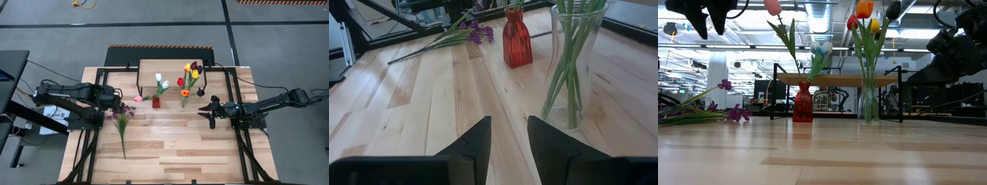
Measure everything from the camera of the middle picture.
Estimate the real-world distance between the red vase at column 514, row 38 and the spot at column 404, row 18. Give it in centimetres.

I get 47.1 cm.

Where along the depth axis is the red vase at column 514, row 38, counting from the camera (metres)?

It's roughly 0.331 m from the lens.

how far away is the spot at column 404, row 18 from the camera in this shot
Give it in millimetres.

590 mm or so.

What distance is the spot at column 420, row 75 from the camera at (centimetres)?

About 39.8 cm from the camera.

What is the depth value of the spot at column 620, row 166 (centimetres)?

Maybe 3.8 cm.

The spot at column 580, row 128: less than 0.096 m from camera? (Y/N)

N

